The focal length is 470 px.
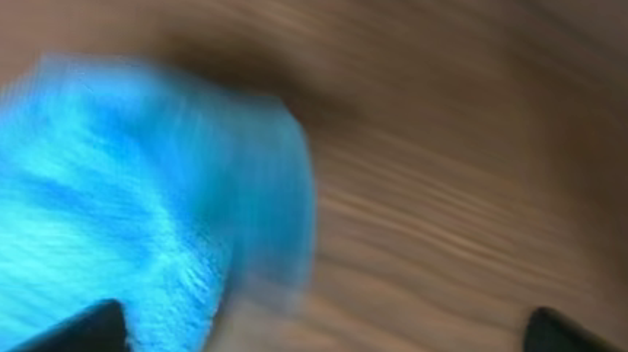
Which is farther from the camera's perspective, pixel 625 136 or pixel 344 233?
pixel 625 136

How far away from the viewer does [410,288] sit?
255 mm

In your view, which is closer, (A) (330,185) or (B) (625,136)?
(A) (330,185)

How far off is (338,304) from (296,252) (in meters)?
0.036

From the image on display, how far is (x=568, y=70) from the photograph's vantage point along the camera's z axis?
0.265 metres

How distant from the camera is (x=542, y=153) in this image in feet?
0.865

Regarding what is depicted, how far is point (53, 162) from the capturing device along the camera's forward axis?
0.223 metres

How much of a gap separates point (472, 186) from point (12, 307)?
0.237 m

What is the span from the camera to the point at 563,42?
0.264 meters

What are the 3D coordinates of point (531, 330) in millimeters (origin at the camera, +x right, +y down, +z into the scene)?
(42, 30, 92)

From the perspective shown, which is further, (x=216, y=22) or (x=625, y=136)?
(x=625, y=136)

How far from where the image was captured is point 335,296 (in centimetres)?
24.9

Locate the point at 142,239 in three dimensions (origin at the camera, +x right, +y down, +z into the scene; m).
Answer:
(-0.083, 0.031, 0.231)

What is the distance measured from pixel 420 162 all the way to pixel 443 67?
5.3 centimetres

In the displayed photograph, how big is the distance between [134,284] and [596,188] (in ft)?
0.844

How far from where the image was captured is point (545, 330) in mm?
85

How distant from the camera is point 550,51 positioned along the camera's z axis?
263mm

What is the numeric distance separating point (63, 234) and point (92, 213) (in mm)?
16

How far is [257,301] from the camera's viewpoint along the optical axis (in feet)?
0.800

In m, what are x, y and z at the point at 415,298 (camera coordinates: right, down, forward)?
(0.055, 0.067, 0.255)
